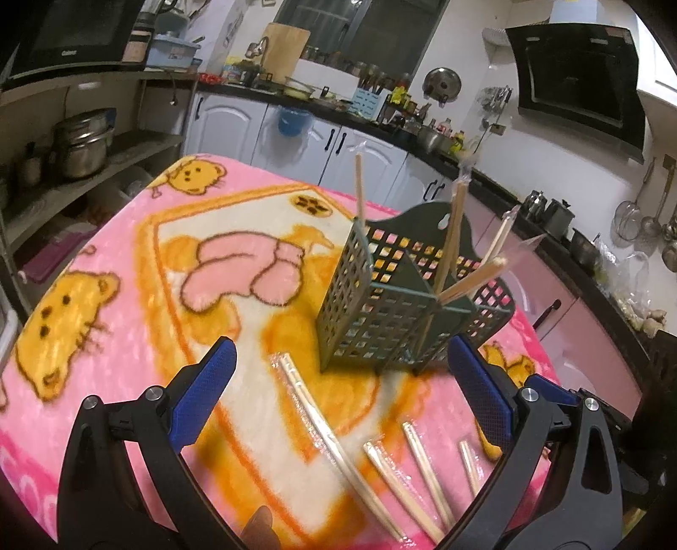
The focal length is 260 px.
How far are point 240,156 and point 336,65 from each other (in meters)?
1.01

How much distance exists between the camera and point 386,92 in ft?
5.11

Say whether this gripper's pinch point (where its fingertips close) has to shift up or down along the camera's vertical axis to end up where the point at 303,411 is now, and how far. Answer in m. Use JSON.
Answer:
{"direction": "down", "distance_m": 0.079}

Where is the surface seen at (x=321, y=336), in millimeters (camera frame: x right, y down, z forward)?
(-16, 64, 247)

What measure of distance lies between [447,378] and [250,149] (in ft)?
4.56

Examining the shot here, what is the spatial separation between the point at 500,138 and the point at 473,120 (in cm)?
37.4

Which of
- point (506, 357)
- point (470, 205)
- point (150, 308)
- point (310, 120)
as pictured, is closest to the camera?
point (150, 308)

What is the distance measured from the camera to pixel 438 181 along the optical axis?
104.0 cm

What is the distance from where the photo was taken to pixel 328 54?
1.41 meters

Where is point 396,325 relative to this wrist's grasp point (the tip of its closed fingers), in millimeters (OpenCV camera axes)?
(47, 10, 74)

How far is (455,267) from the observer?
243 mm

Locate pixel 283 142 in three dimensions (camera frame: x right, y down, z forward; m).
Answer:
(-0.290, -0.676, 1.252)

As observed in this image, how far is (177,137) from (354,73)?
1.29 meters

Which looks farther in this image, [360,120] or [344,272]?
[360,120]

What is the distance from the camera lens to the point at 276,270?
0.32m

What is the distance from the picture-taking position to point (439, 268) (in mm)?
225

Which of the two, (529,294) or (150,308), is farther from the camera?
(529,294)

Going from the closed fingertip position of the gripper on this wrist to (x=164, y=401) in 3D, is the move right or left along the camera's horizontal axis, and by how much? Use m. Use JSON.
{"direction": "left", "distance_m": 0.054}

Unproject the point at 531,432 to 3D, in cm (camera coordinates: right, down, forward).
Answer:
(5.4, 4.6, 4.7)

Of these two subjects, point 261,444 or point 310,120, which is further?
point 310,120

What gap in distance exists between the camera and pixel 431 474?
0.16 meters

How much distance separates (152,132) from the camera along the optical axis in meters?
1.03

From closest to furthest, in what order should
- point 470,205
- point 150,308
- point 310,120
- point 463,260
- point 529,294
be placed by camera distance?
point 150,308 → point 463,260 → point 529,294 → point 470,205 → point 310,120

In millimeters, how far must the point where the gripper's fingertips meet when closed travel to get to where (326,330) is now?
113

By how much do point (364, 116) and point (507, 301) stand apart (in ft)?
5.85

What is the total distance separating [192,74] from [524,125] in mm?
1879

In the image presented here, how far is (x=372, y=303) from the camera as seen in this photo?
0.610ft
